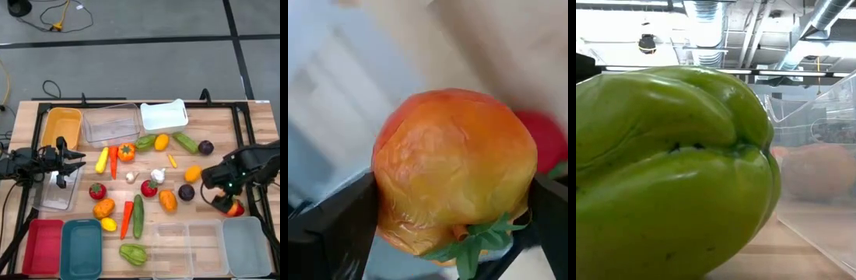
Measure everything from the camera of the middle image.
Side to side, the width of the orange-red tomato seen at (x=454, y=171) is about 62 mm.
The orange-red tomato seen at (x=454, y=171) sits 87 mm from the camera.
